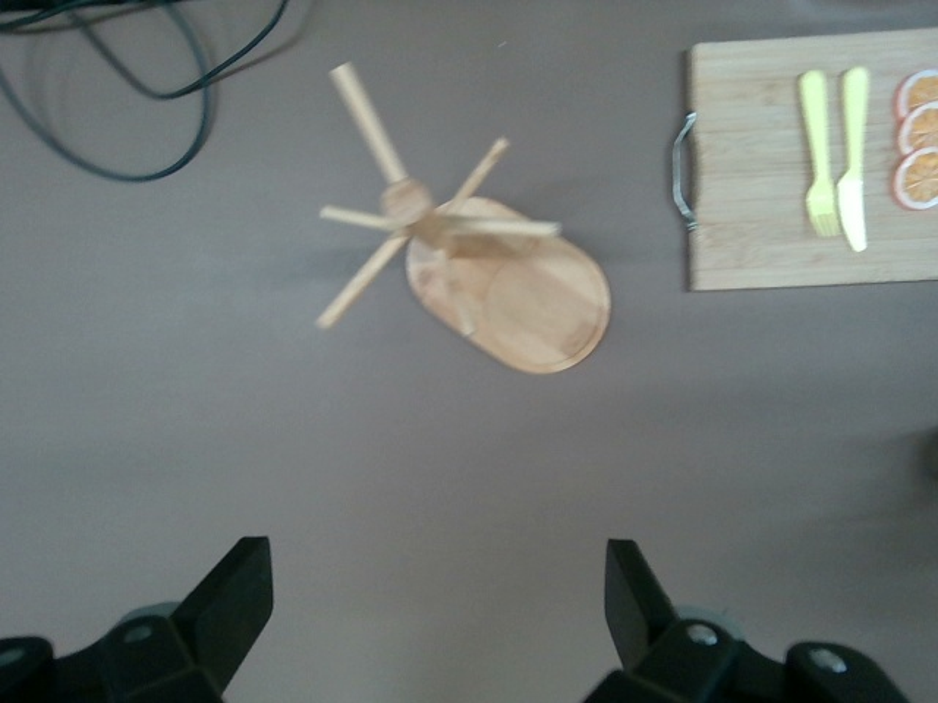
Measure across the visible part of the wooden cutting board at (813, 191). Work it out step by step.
True span ≈ 23.7 cm
Endpoints: (813, 37), (813, 284)
Apparent span = 284 − 37 = 247 px
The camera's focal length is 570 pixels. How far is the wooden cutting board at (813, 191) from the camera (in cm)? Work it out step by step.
Depth = focal length × true span / apparent span = 570 × 23.7 / 247 = 54.7 cm
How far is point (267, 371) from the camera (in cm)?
60.7
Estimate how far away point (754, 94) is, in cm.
54.8
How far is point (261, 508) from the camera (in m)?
0.623
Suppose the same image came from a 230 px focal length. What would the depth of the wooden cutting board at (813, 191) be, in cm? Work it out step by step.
Depth = focal length × true span / apparent span = 230 × 23.7 / 247 = 22.1 cm
